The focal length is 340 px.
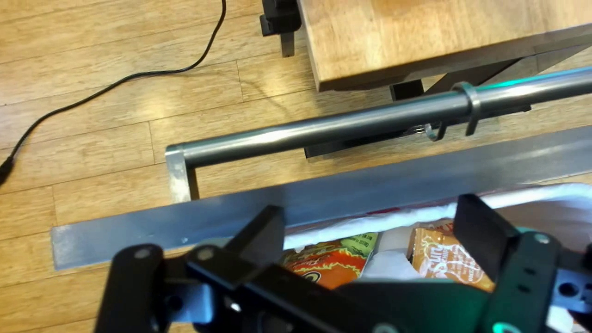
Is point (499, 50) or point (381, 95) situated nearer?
point (499, 50)

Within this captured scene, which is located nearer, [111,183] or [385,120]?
[385,120]

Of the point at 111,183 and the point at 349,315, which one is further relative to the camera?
the point at 111,183

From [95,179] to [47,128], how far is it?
0.726ft

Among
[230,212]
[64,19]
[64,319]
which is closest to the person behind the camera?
[230,212]

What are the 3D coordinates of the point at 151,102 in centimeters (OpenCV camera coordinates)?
(-45.1, -19.9, 104.0)

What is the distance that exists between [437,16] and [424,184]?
190mm

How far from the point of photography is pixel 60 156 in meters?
1.030

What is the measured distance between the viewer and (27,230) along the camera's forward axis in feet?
3.321

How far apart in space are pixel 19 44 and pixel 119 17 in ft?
1.067

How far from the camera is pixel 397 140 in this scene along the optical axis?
3.344 ft

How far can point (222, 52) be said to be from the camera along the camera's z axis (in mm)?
1048

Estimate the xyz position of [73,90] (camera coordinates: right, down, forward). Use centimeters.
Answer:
(-69.2, -23.7, 104.6)

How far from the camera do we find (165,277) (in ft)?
0.317

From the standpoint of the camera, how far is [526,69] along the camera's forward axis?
0.536 meters

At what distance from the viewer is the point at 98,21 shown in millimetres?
1060

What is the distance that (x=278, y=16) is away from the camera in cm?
34.4

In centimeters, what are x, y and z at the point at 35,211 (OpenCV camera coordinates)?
(-78.5, 13.0, 101.7)

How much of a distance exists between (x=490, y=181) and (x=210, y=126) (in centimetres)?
95.6

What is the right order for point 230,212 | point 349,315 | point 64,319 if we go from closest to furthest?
point 349,315 < point 230,212 < point 64,319

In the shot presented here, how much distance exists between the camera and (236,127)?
1032 millimetres

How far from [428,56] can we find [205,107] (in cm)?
85.8

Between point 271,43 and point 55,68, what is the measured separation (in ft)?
2.216
